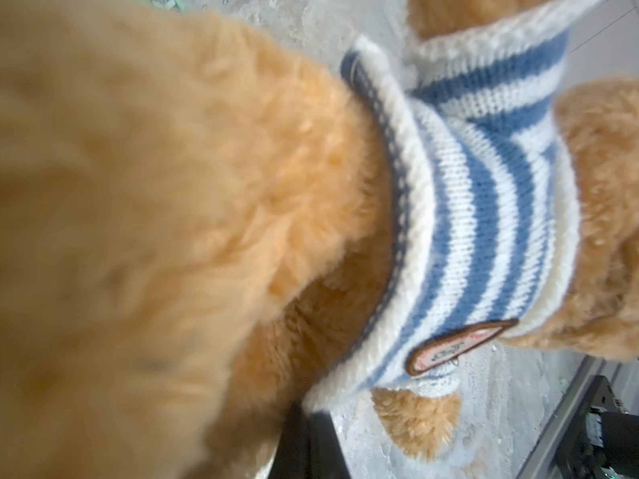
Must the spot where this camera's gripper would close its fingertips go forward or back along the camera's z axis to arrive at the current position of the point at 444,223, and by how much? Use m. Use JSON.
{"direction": "back", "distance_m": 0.023}

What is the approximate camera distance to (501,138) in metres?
0.080

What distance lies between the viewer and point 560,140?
0.096 meters

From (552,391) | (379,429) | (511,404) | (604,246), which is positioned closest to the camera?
(604,246)

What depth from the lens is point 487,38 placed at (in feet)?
0.235

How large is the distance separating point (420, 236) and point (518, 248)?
3.8 centimetres

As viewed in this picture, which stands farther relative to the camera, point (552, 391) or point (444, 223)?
point (552, 391)

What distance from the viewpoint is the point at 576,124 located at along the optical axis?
0.105m

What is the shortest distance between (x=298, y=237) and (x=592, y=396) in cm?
52.6

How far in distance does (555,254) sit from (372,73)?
0.081 metres

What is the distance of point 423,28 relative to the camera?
7.9 centimetres

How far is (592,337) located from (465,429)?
0.182 meters

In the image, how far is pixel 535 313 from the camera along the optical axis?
0.325ft

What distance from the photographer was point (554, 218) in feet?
0.297

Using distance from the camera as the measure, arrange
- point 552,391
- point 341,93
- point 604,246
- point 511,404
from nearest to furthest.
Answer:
point 341,93 → point 604,246 → point 511,404 → point 552,391

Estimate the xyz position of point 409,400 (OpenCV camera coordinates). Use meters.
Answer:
(0.037, 0.063, 0.110)

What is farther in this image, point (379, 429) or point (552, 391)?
point (552, 391)

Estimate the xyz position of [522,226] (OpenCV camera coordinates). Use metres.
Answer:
(0.059, -0.003, 0.081)

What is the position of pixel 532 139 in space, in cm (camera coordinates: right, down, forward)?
(6.1, -2.7, 8.1)

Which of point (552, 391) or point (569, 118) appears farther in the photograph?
point (552, 391)

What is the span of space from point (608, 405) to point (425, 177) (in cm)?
54.1

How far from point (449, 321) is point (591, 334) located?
83 millimetres

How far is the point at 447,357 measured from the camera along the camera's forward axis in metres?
0.088

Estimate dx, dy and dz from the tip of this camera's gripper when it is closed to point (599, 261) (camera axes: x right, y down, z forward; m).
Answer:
(0.106, -0.048, 0.010)

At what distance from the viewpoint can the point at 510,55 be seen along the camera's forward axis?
72 millimetres

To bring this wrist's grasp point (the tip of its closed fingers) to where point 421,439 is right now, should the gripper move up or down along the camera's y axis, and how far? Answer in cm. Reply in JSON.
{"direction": "down", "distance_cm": 2.5}

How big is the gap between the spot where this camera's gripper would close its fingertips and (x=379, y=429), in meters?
0.136
